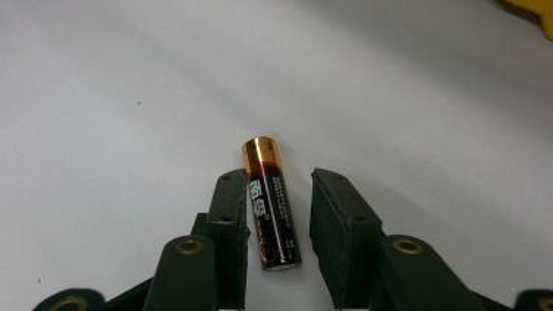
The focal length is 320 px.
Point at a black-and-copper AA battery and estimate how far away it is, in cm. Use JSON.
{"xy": [277, 245], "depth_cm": 10.7}
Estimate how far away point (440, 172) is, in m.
0.12
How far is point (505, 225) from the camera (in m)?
0.11
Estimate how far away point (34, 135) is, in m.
0.15
